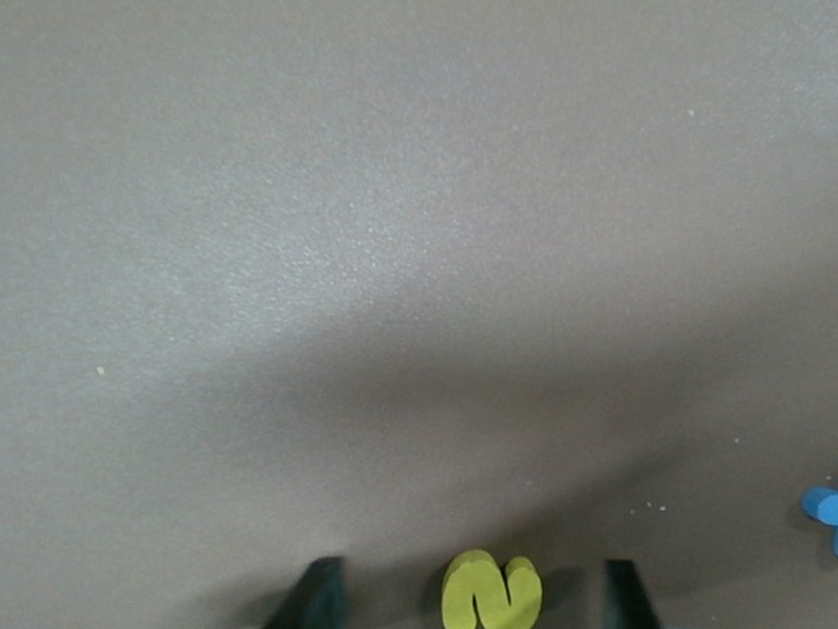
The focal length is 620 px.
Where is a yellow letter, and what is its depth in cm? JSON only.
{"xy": [508, 604], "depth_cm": 15.1}
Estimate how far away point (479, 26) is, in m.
0.149
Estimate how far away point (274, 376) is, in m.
0.146
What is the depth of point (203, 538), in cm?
14.5
